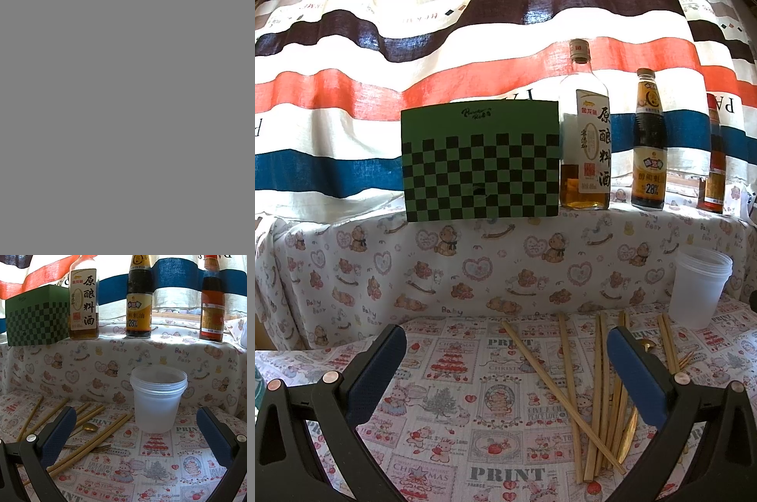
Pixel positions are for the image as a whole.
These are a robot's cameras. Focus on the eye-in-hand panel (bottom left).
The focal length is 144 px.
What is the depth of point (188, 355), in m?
0.280
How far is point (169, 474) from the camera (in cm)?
15.2
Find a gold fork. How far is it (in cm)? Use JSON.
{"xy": [99, 448], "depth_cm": 19.4}
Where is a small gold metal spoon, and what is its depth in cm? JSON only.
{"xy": [89, 427], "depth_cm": 23.6}
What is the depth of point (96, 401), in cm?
32.5
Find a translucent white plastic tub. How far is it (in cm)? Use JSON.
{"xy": [158, 397], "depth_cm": 20.5}
